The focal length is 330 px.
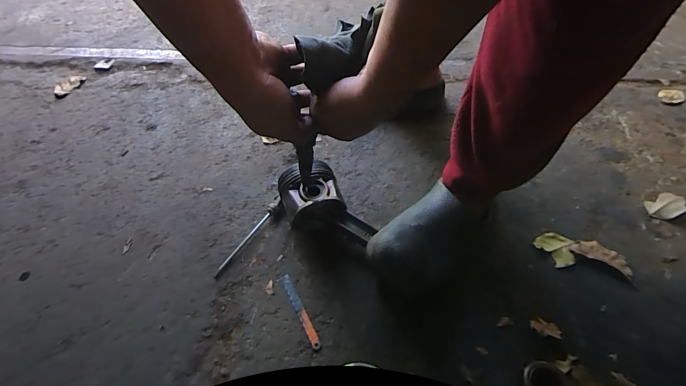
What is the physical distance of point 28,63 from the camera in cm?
96.6

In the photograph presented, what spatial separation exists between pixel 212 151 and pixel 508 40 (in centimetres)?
58.8

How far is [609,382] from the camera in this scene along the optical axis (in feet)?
1.277

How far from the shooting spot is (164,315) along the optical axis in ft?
1.589

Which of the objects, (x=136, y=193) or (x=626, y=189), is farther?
(x=136, y=193)

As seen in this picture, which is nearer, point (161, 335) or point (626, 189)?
point (161, 335)

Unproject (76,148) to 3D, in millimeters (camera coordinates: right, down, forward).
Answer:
(-601, -101, 737)

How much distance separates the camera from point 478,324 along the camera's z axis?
0.441 metres

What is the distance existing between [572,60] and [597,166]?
429 mm

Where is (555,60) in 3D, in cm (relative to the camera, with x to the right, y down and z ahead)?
(17.3, -10.8, 26.6)

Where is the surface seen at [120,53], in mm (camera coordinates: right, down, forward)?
(-662, -415, 974)

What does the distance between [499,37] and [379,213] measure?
1.071ft

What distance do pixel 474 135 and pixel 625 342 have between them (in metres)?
0.330

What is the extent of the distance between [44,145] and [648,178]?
1222 millimetres

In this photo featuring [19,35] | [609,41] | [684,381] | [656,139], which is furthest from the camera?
[19,35]

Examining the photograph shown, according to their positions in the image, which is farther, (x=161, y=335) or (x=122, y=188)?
(x=122, y=188)

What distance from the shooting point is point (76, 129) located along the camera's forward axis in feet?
2.515

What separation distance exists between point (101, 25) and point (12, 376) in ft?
3.656

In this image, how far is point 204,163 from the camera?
673mm

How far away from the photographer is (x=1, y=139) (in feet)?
2.530

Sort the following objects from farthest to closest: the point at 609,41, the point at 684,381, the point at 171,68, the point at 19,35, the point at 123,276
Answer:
the point at 19,35
the point at 171,68
the point at 123,276
the point at 684,381
the point at 609,41

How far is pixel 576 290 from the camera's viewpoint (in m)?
0.458

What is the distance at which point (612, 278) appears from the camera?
0.463 meters
